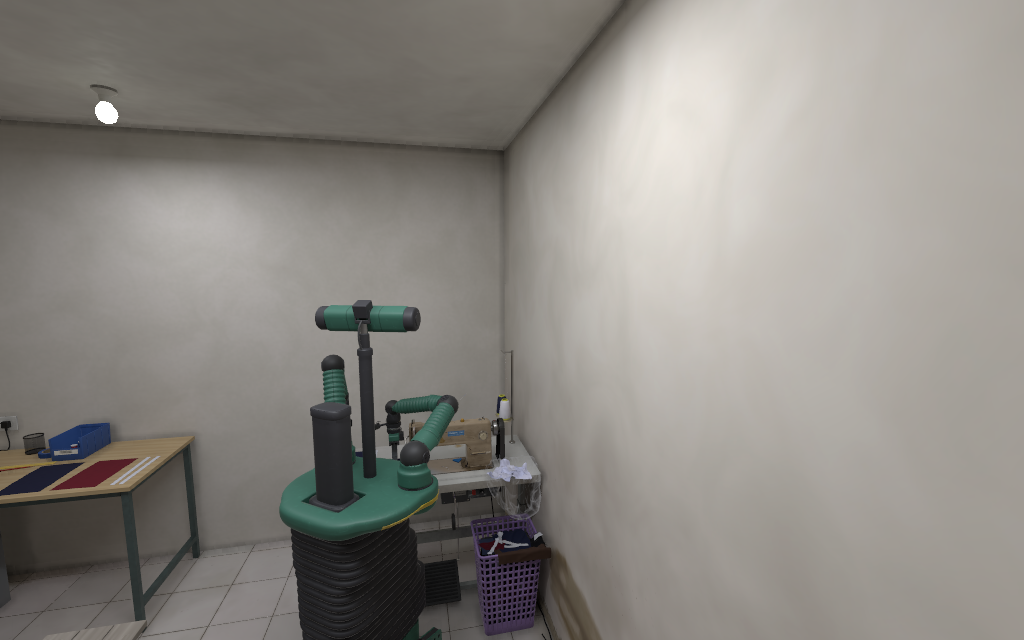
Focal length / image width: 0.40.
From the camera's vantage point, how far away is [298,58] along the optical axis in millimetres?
1641

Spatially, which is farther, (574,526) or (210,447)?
(210,447)

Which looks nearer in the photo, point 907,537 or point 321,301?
point 907,537

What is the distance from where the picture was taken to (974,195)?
0.504m

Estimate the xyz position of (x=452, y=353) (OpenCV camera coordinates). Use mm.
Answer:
(-413, 233, 3022)

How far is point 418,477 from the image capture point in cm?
159.0

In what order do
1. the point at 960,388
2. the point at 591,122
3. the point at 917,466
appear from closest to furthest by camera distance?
the point at 960,388, the point at 917,466, the point at 591,122

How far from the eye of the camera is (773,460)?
79.8 centimetres

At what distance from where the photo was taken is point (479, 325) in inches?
119.74

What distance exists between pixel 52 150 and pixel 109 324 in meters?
0.984

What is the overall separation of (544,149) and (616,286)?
100.3 centimetres

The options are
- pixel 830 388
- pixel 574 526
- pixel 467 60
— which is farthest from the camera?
pixel 574 526

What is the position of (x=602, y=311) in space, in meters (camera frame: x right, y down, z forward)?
(0.311, -0.029, 1.495)

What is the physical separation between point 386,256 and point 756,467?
8.168ft

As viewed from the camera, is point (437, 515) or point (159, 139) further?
point (437, 515)

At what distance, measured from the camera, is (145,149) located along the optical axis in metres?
2.482

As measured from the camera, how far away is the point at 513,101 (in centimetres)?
206.7

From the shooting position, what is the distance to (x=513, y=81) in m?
1.844

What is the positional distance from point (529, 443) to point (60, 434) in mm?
2591

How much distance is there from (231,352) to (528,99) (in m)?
2.302

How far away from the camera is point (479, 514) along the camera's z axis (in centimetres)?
320.9

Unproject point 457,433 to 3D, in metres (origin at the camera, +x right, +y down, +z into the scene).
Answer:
(-0.288, 0.599, 2.295)

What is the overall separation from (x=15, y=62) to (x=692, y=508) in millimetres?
2822
